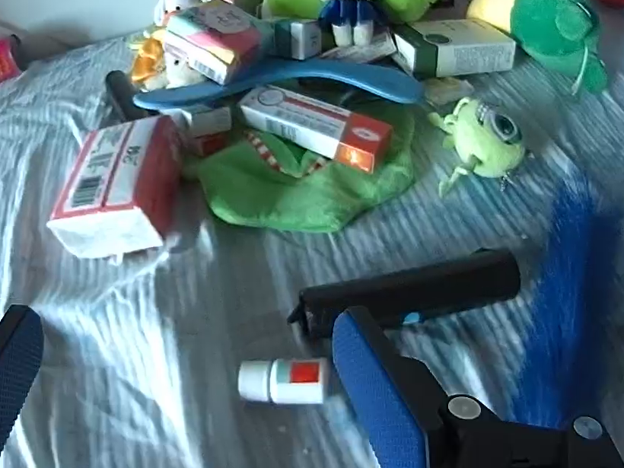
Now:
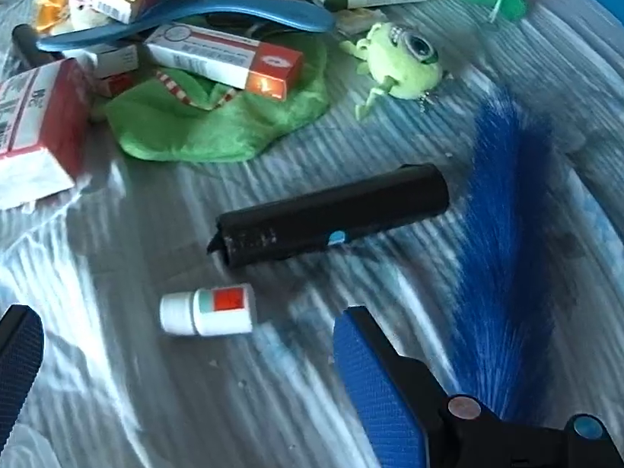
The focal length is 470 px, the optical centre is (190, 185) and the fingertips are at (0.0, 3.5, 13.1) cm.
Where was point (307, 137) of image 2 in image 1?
[391, 212]
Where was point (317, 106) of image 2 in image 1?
[403, 180]
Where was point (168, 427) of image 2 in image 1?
out of view
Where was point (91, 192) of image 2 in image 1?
[180, 252]
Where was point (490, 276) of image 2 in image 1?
[550, 361]
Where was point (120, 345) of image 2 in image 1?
[197, 404]
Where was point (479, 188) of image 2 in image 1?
[550, 272]
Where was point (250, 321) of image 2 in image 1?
[322, 394]
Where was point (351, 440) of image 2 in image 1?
out of view
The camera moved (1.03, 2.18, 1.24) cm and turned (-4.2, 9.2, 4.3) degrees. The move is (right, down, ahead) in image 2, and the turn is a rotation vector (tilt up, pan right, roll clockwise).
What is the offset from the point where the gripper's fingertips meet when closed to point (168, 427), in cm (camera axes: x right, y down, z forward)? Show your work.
Match in image 1: out of view, so can't triangulate
Depth by eye ≈ 22.2 cm
Right of the camera ≈ -1.1 cm
Down from the camera ≈ 12.6 cm
Offset = (right, down, depth) − fingertips = (-1.1, 12.6, 22.2) − (0.0, 3.5, 13.1) = (-1.1, 9.1, 9.1) cm
Would the fingertips close on that exact spot? no
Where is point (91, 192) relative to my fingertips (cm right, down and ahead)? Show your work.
Match in image 1: (180, 252)
Lens distortion: small
Corrected for the turn = (180, 252) rotated by (4.2, -9.2, -4.3) degrees = (108, 221)
Shift in y = 221 − 192 = 29 px
Pixels from centre = 221 − 185 = 36 px
Depth = (focal length × move down − pixels from centre × move ahead) / shift = (470 × 2.18 − 36 × 1.24) / 29 = (1024.6 − 44.64) / 29 = 979.96 / 29 = 33.8 cm
Right of the camera = (x − centre x) × depth / focal length = (91 − 190) × 33.8 / 470 = -7.1 cm
Down from the camera = (y − centre y) × depth / focal length = (192 − 185) × 33.8 / 470 = 0.5 cm
Offset = (right, down, depth) − fingertips = (-7.1, 0.5, 33.8) − (0.0, 3.5, 13.1) = (-7.1, -3.0, 20.7) cm
Would the fingertips close on that exact spot? no
